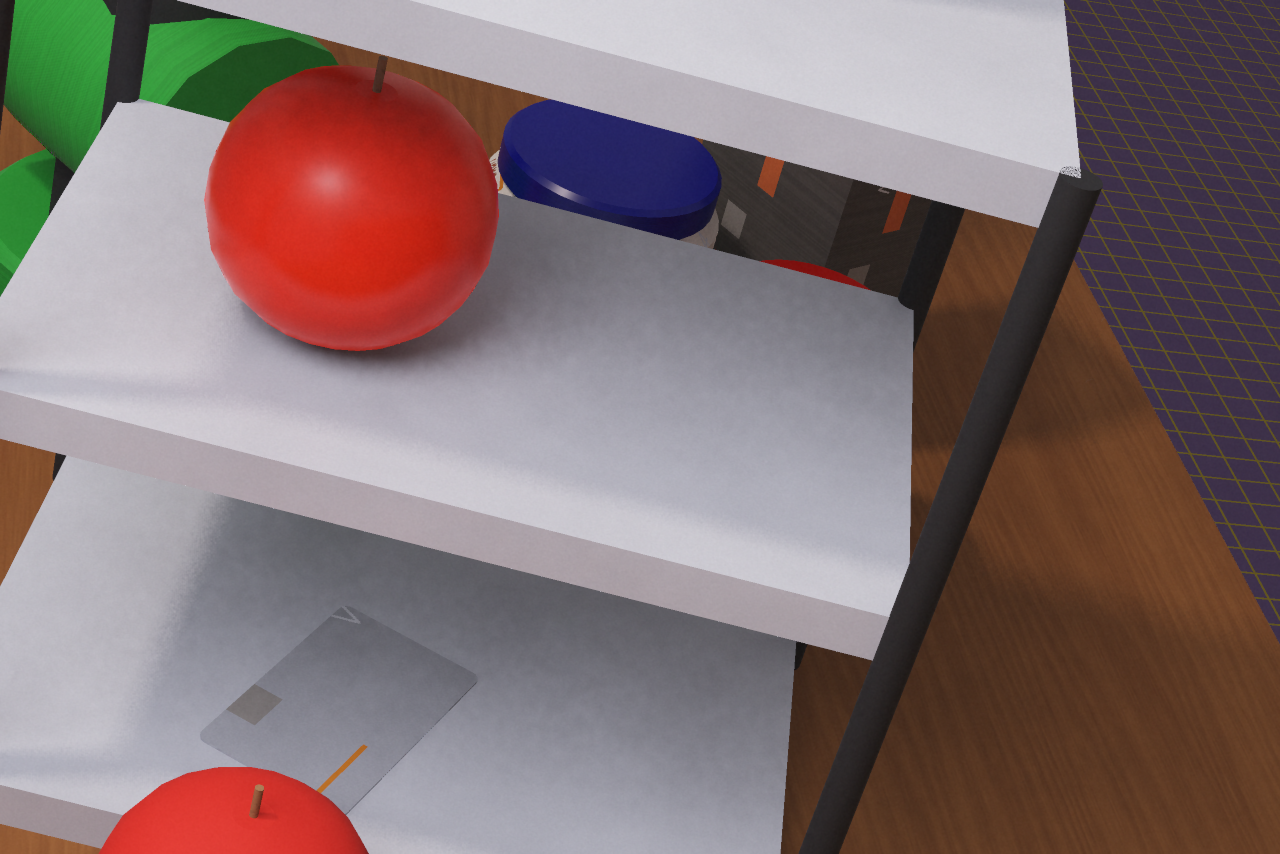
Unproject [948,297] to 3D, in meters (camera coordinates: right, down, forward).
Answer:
(0.140, -0.059, 1.158)

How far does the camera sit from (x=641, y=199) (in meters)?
0.911

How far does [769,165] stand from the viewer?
0.974 m

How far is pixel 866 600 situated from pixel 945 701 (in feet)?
0.781

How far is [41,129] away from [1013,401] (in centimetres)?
44.4

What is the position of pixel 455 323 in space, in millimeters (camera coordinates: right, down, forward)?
(-54, -31, 754)

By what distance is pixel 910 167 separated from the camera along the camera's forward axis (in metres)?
0.613

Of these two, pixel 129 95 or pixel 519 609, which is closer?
pixel 129 95

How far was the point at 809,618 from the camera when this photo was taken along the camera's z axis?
691 mm

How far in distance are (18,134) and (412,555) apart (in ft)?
1.033

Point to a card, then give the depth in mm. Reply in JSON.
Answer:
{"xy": [341, 707], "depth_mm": 816}

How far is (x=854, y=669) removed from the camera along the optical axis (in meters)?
0.921

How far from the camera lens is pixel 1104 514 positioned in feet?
3.423

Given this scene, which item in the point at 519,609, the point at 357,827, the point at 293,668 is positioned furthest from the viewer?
the point at 519,609

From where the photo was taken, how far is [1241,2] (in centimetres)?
340.0

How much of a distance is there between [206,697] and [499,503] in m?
0.167

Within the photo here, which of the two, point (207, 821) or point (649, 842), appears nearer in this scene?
point (207, 821)

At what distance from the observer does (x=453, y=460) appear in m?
0.699
